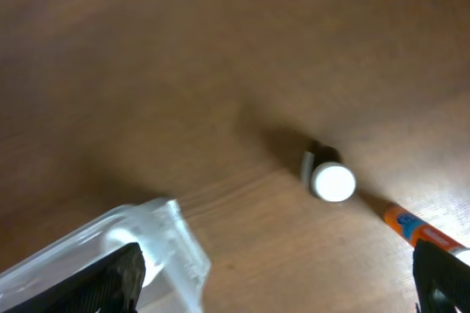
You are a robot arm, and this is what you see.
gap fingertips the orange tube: 237 mm
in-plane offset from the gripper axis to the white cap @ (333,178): Right 52 mm, down 41 mm
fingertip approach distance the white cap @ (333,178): 128 mm
